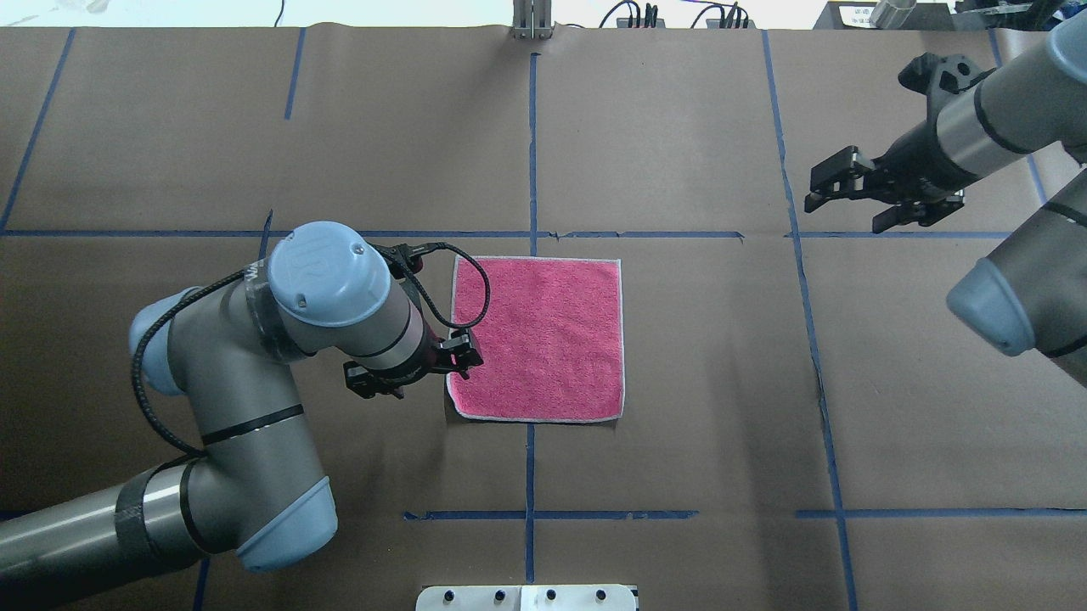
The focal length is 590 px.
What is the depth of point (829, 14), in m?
1.114
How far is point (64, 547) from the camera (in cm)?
42.3
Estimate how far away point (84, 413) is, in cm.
79.3
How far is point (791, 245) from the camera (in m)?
0.894
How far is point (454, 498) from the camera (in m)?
0.762
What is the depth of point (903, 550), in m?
0.743
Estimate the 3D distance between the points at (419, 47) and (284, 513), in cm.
83.7
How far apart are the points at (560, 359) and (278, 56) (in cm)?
71.7
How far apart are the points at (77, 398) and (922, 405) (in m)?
1.141
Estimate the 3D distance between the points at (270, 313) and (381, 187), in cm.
52.9
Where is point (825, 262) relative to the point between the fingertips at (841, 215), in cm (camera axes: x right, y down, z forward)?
6.4, 4.3, 17.8
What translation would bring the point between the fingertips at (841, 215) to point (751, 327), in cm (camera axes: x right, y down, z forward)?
-5.7, 13.9, 14.2
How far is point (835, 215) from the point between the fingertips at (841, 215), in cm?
23.0
